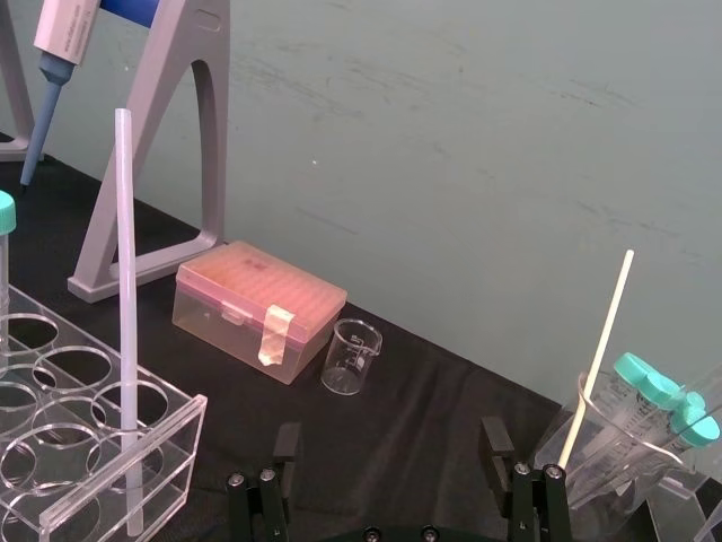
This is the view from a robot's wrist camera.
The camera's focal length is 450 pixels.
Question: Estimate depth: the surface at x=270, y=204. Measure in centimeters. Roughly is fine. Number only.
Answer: 80

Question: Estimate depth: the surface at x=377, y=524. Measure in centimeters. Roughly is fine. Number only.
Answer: 26

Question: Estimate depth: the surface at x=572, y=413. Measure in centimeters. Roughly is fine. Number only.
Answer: 31

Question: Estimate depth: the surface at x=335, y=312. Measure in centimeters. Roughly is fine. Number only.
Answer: 37

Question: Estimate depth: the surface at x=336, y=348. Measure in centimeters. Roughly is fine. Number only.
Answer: 34

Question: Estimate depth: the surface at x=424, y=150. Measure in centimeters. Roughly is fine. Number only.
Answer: 67

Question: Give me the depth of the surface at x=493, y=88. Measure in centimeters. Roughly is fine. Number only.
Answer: 62

